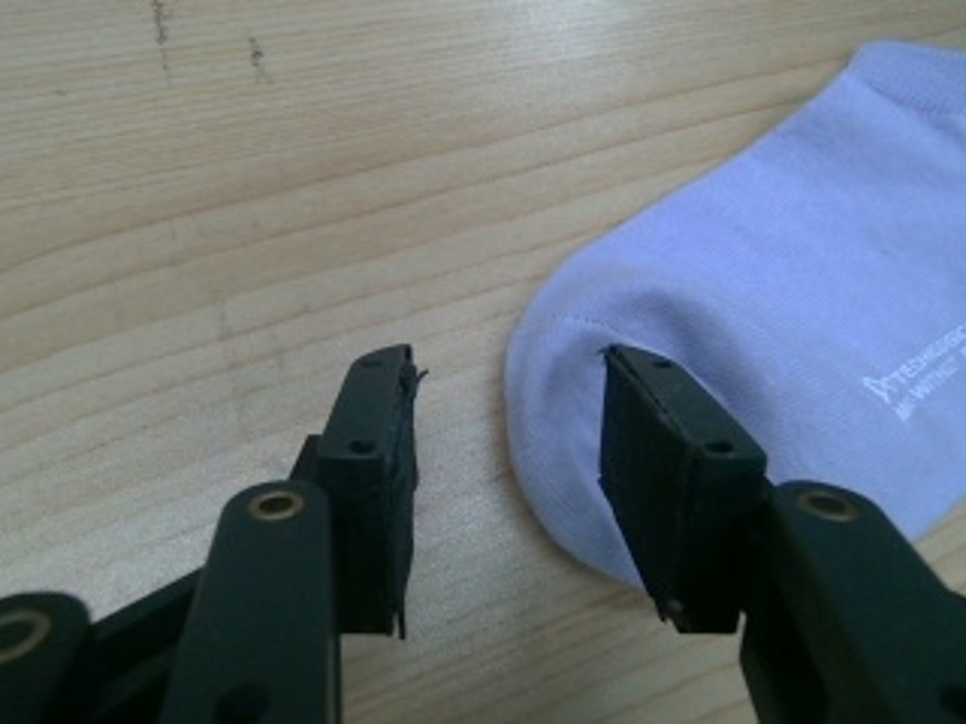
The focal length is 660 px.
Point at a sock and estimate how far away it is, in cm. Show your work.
Location: (846, 279)
Edge pixels: (722, 167), (959, 498)
Size in pixels = √((959 − 722)² + (498 − 167)²) = 407 px
Physical size ≈ 8.4 cm
Distance from the camera = focal length × physical size / size in pixels = 660 × 8.4 / 407 = 13.6 cm
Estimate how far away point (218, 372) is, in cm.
12.5
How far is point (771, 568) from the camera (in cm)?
6.7
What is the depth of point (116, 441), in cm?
11.8
